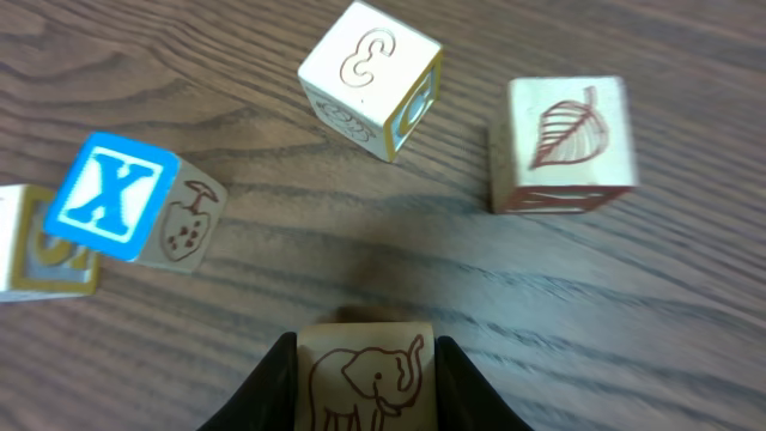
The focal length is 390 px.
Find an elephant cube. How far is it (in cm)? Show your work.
Pixel: (365, 360)
Opposite edges: (298, 376), (433, 376)
Apparent size = 433 - 298 = 135 px
True size ≈ 2.8 cm
Depth = focal length × true size / apparent size = 390 × 2.8 / 135 = 8.1 cm
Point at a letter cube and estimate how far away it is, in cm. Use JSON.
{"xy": [563, 163], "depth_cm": 9.6}
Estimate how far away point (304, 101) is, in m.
0.139
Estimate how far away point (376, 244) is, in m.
0.125
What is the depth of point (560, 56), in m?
0.136
